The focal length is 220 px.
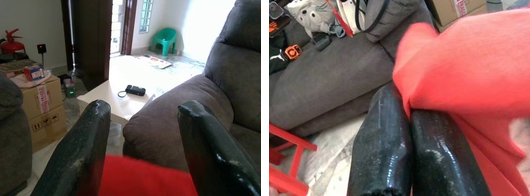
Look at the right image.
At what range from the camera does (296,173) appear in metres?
0.980

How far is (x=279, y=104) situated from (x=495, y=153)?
1040 millimetres

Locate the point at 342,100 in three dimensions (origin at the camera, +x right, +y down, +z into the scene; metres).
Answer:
(-0.247, 0.012, 0.910)

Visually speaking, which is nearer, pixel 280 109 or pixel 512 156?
pixel 512 156

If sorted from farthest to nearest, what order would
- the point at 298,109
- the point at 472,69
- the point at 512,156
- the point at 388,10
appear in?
the point at 298,109
the point at 388,10
the point at 512,156
the point at 472,69

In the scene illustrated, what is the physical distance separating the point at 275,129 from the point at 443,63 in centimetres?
111.3

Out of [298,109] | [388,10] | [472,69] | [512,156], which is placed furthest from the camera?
[298,109]

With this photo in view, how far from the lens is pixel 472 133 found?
0.087 m

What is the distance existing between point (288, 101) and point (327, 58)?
265mm

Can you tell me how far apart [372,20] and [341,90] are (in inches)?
12.05

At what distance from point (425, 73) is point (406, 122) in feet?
0.050

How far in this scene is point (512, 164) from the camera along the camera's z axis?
10.1 centimetres

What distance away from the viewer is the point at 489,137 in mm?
91

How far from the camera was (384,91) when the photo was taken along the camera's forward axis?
0.246 ft

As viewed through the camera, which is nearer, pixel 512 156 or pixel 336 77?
pixel 512 156

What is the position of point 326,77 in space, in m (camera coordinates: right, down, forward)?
(-0.298, -0.085, 0.862)

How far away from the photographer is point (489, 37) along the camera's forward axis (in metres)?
0.063

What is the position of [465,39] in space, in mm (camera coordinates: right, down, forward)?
(19, -17, 63)

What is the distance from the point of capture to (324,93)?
0.880 meters

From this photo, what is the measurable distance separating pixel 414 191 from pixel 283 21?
0.199 meters

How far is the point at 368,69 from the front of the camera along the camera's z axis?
827 mm

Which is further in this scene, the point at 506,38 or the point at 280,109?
the point at 280,109

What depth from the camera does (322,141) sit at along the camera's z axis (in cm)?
114.6
